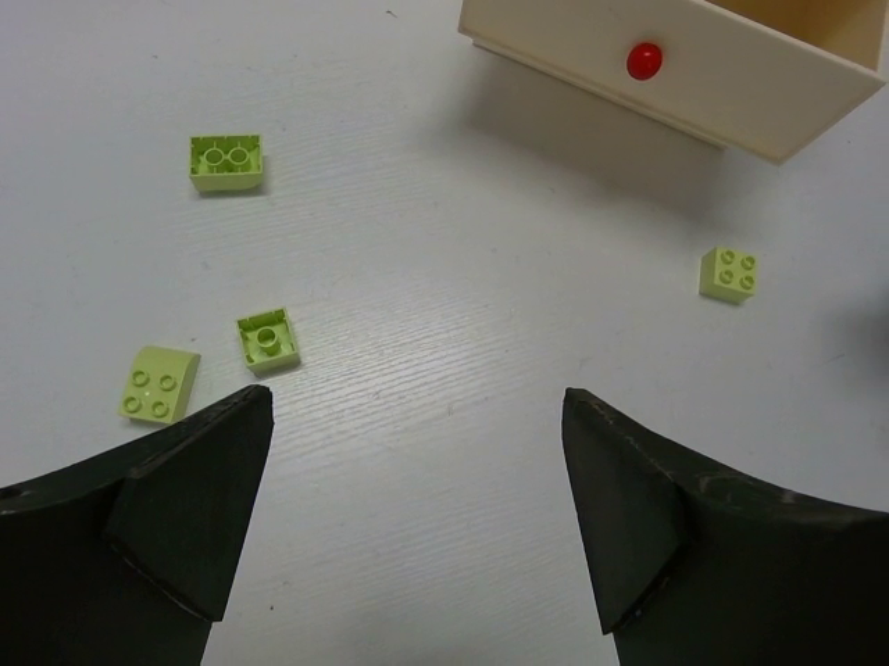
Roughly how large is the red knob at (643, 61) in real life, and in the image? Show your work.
True span ≈ 1.9 cm
Endpoints: (627, 61), (661, 61)
Span in pixels = 661 - 627 = 34 px
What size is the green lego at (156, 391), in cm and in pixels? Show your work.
True span ≈ 4.5 cm
Endpoints: (149, 420), (169, 348)
Span in pixels = √((169 - 149)² + (420 - 348)²) = 75 px
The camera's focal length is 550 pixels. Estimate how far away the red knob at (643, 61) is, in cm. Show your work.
Distance = focal length · true span / span in pixels = 550 · 1.9 / 34 = 30.7 cm
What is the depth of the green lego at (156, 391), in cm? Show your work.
Distance = focal length · true span / span in pixels = 550 · 4.5 / 75 = 33.0 cm
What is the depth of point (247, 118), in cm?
40.1
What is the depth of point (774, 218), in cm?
43.3
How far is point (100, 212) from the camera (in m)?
0.367
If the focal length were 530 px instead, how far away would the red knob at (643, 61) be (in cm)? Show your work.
Distance = focal length · true span / span in pixels = 530 · 1.9 / 34 = 29.6 cm
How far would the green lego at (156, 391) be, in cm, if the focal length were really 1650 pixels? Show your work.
Distance = focal length · true span / span in pixels = 1650 · 4.5 / 75 = 99.0 cm
